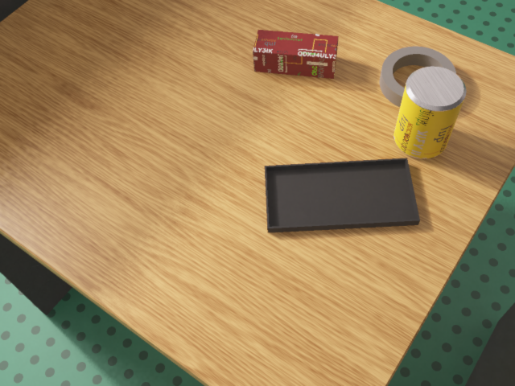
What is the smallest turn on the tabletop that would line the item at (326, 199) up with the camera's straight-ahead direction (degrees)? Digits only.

87

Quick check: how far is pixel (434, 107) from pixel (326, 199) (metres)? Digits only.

0.180

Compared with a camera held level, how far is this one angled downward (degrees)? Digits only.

58

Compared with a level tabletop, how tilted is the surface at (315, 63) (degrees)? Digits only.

90

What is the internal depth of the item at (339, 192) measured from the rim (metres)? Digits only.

0.010

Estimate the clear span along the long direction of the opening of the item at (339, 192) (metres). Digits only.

0.189

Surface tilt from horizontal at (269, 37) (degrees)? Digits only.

0

